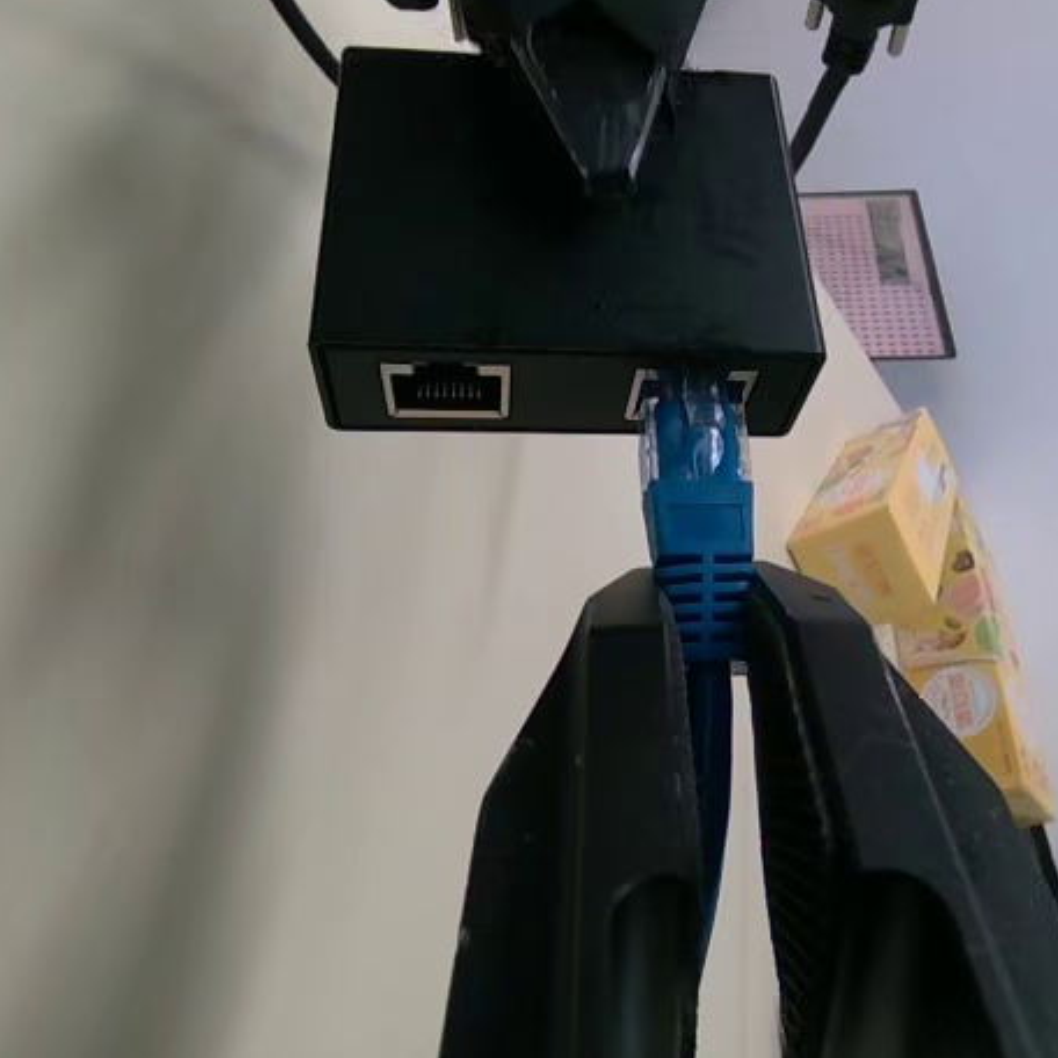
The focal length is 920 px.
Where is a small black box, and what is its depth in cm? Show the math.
Pixel: (499, 302)
Edge pixels: (322, 238), (803, 246)
Size in pixels = sqrt((803 - 322)**2 + (246 - 238)**2) = 481 px
True size ~ 6.2 cm
Depth = focal length * true size / size in pixels = 920 * 6.2 / 481 = 11.9 cm
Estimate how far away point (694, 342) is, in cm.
11.3
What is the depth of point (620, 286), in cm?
11.5
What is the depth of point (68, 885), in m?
0.15
